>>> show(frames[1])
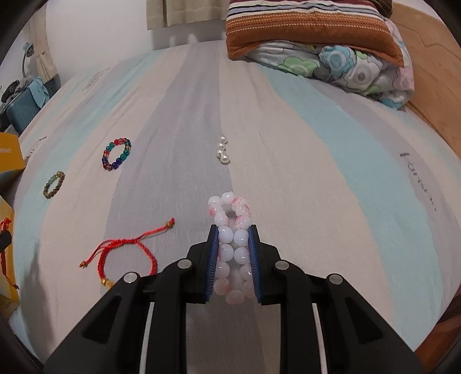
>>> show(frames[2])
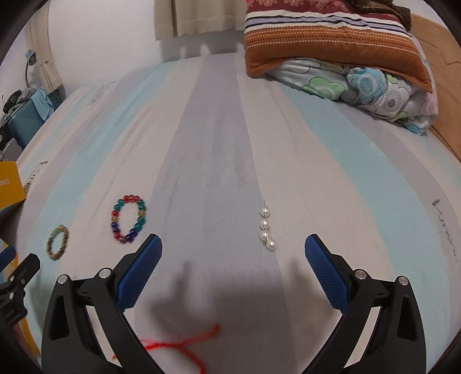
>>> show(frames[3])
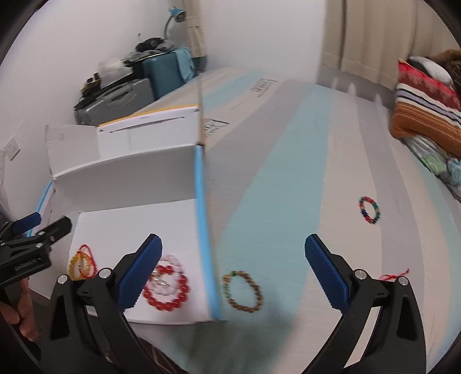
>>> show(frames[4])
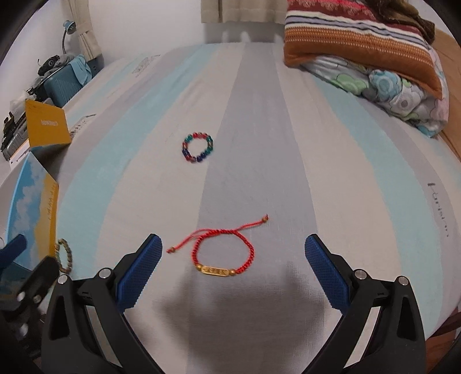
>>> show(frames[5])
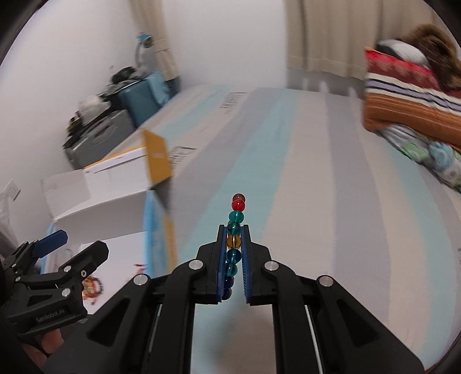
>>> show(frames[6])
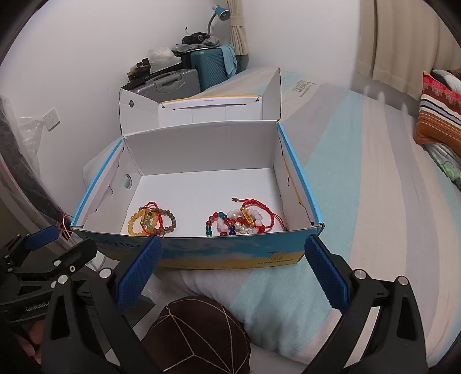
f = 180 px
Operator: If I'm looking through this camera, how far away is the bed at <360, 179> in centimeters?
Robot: 37.2
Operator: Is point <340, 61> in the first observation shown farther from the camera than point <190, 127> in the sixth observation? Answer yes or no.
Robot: yes
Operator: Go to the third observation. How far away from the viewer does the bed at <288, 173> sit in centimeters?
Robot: 39.3
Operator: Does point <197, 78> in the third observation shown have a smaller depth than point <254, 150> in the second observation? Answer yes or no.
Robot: no
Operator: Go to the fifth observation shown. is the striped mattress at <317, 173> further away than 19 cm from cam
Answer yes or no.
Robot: yes
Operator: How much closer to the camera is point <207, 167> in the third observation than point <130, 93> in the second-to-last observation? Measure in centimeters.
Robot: 44.0
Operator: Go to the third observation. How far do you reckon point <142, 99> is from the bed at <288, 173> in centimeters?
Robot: 90.2
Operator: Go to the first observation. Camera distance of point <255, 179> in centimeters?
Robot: 20.6
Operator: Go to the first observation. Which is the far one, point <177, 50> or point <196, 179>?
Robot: point <177, 50>
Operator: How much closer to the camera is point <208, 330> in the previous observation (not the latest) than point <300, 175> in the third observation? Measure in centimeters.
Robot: 15.7
